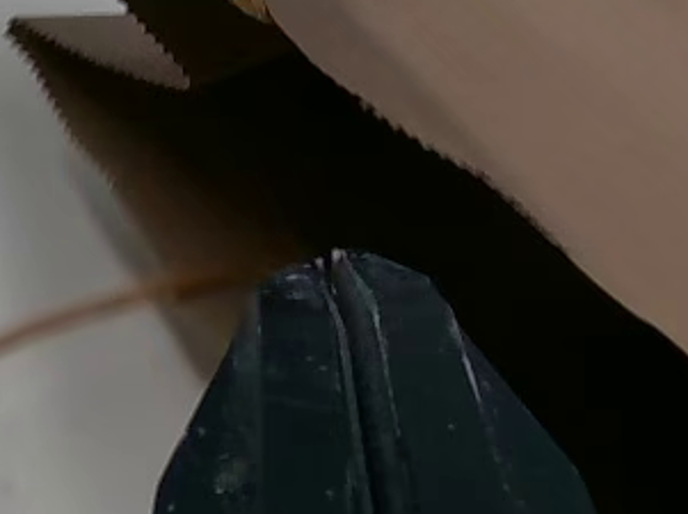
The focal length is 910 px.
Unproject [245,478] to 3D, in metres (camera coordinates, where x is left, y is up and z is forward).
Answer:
(0.007, -0.015, 0.064)

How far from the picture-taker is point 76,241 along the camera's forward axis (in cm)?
19.2

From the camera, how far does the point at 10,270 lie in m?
0.185

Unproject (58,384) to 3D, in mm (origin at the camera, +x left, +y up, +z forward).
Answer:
(55, -25, 172)

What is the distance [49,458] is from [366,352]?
0.108 metres

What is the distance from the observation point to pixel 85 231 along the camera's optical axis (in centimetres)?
19.4

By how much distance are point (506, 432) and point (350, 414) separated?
0.011 m

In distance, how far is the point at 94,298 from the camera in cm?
18.5

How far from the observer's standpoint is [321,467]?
2.52 inches

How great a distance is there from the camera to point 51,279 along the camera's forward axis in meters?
0.186

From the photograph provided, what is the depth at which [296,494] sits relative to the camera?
62 mm

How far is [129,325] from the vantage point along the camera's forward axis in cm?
18.3

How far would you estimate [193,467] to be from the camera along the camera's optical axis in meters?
0.068

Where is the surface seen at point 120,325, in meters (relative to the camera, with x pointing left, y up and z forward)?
(0.046, -0.014, 0.183)

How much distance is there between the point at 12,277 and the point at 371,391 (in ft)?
0.443
